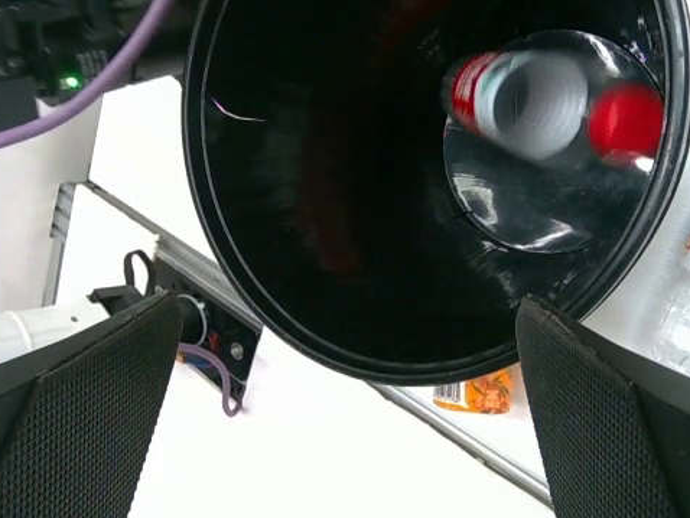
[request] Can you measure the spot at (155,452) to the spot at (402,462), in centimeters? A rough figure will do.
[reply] 41cm
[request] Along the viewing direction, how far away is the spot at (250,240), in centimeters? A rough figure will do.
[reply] 31cm
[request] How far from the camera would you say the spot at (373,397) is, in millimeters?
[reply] 581mm
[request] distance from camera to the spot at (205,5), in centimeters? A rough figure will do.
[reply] 28cm
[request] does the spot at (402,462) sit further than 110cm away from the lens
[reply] no
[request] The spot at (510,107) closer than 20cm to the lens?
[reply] no
